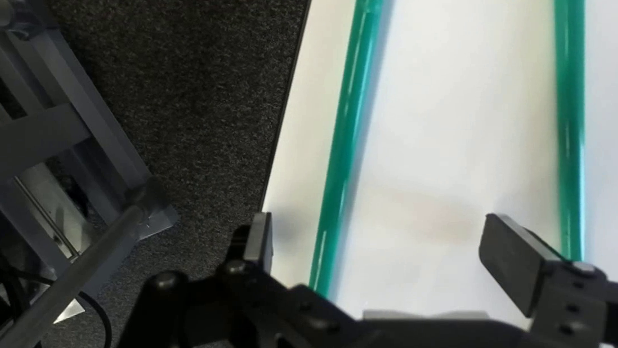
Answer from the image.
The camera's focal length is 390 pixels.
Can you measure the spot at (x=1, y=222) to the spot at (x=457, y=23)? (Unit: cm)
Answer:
It's about 74.7 cm.
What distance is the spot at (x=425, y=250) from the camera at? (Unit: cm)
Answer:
It's roughly 16.3 cm from the lens.
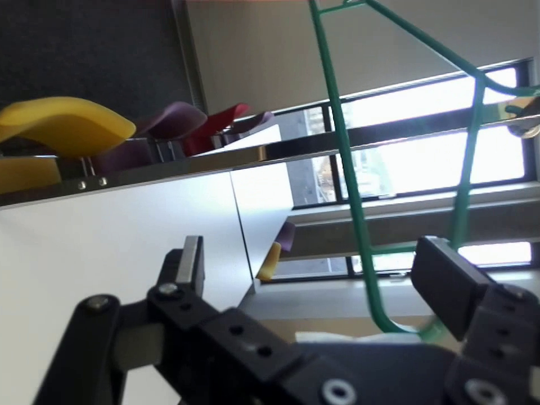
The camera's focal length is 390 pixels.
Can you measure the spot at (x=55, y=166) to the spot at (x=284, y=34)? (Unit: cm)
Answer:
It's about 286.7 cm.
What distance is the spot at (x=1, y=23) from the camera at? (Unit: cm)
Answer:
It's roughly 158.4 cm from the lens.
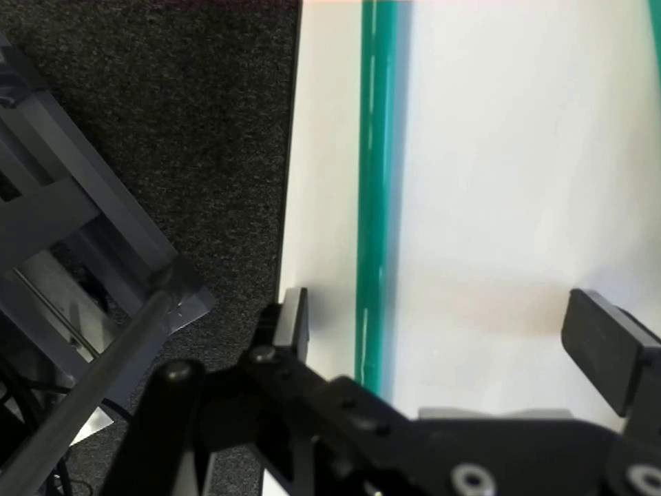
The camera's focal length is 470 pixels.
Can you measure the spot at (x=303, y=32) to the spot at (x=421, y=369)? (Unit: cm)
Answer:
It's about 11.5 cm.
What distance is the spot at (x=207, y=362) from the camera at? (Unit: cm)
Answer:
It's roughly 106.1 cm from the lens.
